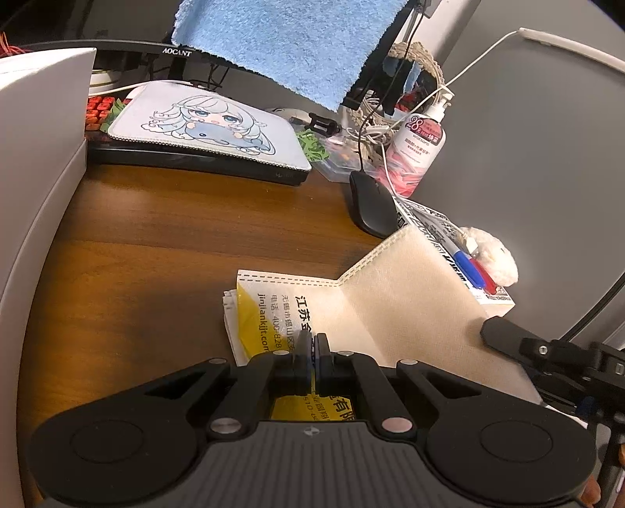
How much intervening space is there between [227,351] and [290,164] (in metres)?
0.202

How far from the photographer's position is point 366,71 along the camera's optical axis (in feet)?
1.234

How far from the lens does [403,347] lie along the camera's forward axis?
0.175 meters

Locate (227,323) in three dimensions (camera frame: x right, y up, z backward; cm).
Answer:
(-4.6, -2.8, -15.2)

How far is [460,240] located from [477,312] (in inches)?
6.97

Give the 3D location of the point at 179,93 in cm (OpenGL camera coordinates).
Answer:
(-17.2, 23.2, -29.4)

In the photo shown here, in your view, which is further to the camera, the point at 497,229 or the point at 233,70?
the point at 233,70

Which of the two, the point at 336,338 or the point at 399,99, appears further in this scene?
the point at 399,99

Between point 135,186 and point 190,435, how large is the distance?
0.733 ft

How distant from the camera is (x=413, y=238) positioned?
19.2 cm

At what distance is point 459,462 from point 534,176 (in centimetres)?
41.0

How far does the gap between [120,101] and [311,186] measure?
0.256m

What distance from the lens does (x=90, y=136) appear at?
182 millimetres

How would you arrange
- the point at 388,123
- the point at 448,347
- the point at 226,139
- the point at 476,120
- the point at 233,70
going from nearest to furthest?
1. the point at 448,347
2. the point at 226,139
3. the point at 476,120
4. the point at 233,70
5. the point at 388,123

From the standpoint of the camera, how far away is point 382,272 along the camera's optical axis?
20.0cm

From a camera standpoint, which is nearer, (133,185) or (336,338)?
(336,338)

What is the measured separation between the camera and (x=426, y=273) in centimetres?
18.2

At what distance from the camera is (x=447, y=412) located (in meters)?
0.062

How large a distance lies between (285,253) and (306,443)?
0.180m

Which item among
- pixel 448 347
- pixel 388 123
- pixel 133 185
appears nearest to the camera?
pixel 448 347

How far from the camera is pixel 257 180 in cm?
29.3

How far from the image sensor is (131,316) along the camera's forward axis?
13.3 cm

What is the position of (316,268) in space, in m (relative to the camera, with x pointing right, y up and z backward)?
(0.003, 0.004, -0.230)
